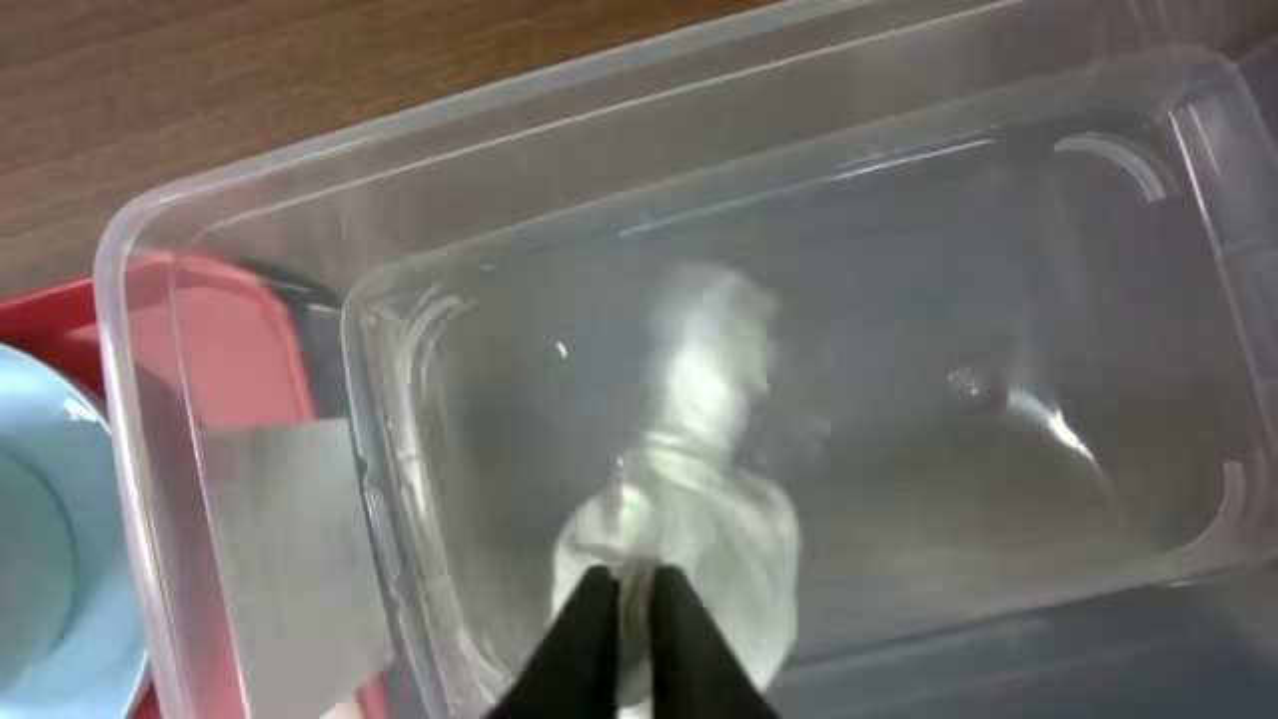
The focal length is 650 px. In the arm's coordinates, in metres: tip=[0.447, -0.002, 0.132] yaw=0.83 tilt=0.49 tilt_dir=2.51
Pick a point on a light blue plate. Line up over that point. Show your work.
Light blue plate: at (86, 682)
Going straight down, the gripper lands at: (657, 479)
Error right in the image ≈ -0.213 m
Error up in the image ≈ -0.078 m
Image right, in the arm's axes = (cos(yaw), sin(yaw)) = (cos(0.83), sin(0.83)) = (0.675, 0.738)
Image up, in the arm's axes = (-sin(yaw), cos(yaw)) = (-0.738, 0.675)
Move = error right · image right + error up · image up = -0.213 · (0.675, 0.738) + (-0.078) · (-0.738, 0.675) = (-0.086, -0.210) m
New position = tip + move = (0.447, -0.002) + (-0.086, -0.210) = (0.361, -0.212) m
Length of the move = √((-0.086)² + (-0.210)²) = 0.227 m
Lined up before moving (within 0.02 m)? 0.227 ≥ 0.02, so no
